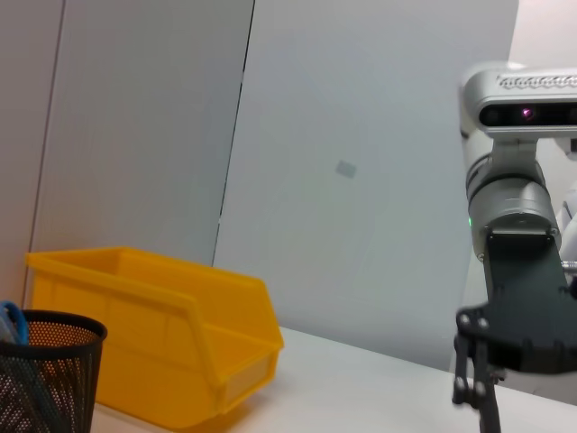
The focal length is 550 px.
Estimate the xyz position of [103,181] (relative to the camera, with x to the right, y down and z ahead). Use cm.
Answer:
(-20.3, -4.2, 62.6)

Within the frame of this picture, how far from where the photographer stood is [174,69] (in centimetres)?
72.0

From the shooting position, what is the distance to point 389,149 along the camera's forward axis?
84.4 centimetres

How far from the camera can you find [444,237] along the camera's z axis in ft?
2.697

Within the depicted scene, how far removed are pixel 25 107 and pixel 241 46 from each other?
452mm

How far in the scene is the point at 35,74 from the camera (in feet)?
1.678

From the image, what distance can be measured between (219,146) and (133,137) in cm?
22.9

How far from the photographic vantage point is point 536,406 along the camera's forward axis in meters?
0.697

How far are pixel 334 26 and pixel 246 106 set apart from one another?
188 millimetres

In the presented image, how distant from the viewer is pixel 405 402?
0.631 meters

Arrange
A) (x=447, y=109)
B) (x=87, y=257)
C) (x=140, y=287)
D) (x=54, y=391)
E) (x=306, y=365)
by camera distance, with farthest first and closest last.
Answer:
(x=447, y=109) > (x=306, y=365) > (x=87, y=257) > (x=140, y=287) > (x=54, y=391)

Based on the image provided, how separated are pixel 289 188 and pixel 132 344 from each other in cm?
46.4

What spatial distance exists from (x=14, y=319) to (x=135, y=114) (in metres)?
0.334

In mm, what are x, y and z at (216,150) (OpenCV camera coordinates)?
(-104, -109, 870)

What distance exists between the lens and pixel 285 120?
35.06 inches

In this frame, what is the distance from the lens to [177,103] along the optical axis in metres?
0.739

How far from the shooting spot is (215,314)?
0.586 metres

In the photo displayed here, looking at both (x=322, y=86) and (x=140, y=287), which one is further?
(x=322, y=86)

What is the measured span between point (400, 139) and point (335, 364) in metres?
0.351

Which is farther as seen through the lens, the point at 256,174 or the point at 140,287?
the point at 256,174

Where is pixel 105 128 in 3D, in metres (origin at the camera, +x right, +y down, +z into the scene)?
(-0.196, -0.100, 0.614)

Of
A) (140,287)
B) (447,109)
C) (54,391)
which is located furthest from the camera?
(447,109)
